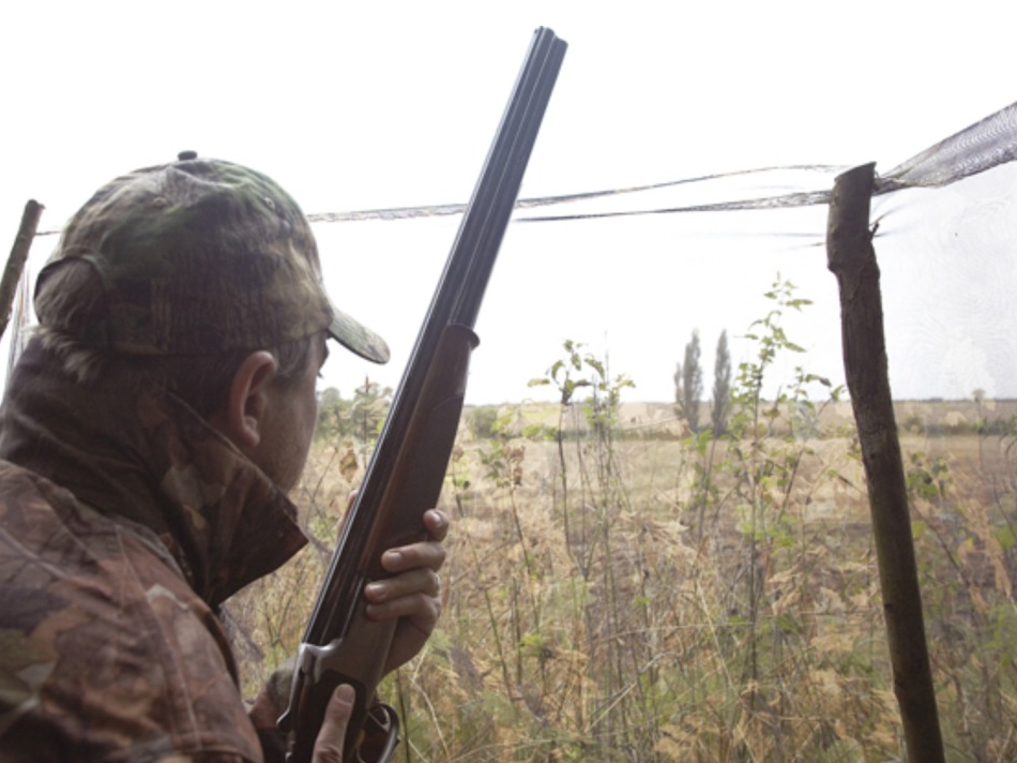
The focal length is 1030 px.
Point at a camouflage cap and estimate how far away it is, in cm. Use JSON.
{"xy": [193, 268], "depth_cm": 73.4}
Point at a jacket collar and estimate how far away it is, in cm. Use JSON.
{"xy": [149, 470], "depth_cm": 72.1}
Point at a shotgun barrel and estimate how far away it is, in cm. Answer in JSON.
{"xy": [408, 452], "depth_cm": 87.5}
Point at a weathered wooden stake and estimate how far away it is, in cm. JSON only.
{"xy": [889, 488], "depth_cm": 115.6}
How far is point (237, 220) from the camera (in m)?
0.755
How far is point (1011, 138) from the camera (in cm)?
108.1
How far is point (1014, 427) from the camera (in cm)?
118.1
